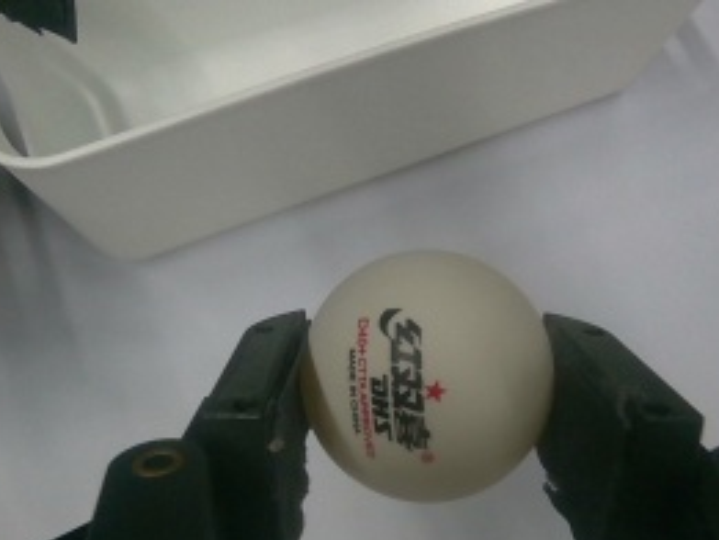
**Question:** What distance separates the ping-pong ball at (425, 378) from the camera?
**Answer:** 8.1 cm.

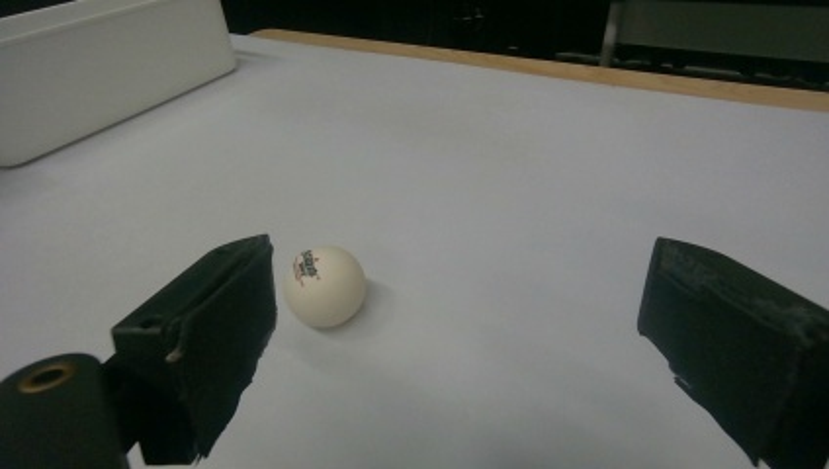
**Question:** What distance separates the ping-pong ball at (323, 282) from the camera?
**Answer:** 19.3 cm.

